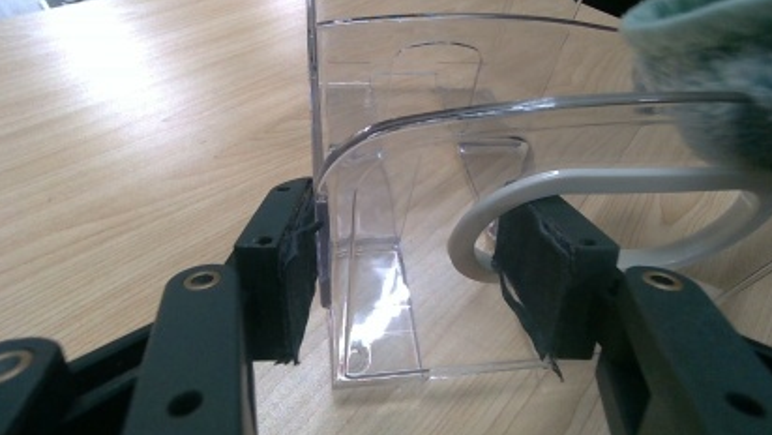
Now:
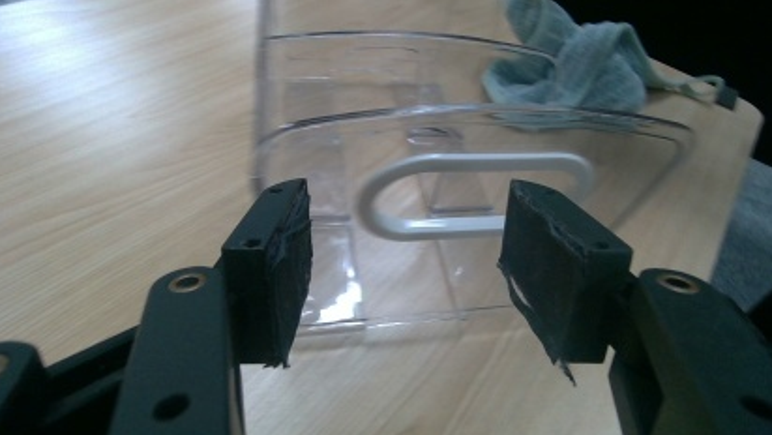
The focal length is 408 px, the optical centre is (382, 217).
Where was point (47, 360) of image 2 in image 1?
hidden
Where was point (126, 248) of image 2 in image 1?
[148, 265]
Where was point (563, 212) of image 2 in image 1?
on the gripper
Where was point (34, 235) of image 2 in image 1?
[52, 247]
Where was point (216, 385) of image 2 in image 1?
on the gripper
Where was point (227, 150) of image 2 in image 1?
[265, 159]
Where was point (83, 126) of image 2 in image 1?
[115, 129]
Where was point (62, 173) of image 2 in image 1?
[89, 179]
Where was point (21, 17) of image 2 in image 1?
[67, 20]
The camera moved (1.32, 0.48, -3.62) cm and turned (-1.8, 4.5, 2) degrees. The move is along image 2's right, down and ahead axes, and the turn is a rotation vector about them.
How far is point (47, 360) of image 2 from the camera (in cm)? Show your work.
In image 1: hidden, so can't triangulate
Depth ≈ 19.2 cm
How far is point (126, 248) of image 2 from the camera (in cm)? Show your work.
In image 1: (148, 265)
Lens distortion: small
Corrected for the turn = (148, 265) rotated by (1.8, -4.5, -2) degrees = (106, 263)
Parallax in x = 106 - 126 = -20 px
Pixels from centre = 106 - 382 = -276 px
Depth = (focal length * move right - pixels from centre * move ahead) / parallax = (408 * 1.32 - (-276) * (-3.62)) / (-20) = (538.56 - 999.12) / (-20) = -460.56 / (-20) = 23.0 cm
